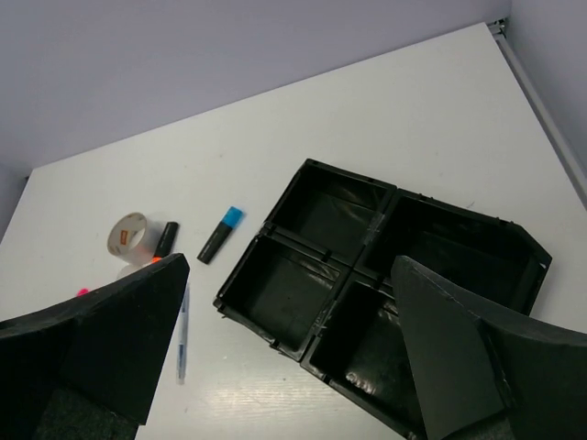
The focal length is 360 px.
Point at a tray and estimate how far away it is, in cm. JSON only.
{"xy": [280, 289], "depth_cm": 51.8}
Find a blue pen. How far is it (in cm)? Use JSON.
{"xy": [182, 350], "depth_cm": 52.7}
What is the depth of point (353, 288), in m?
0.411
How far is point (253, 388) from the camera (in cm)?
46.7
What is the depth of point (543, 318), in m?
0.393
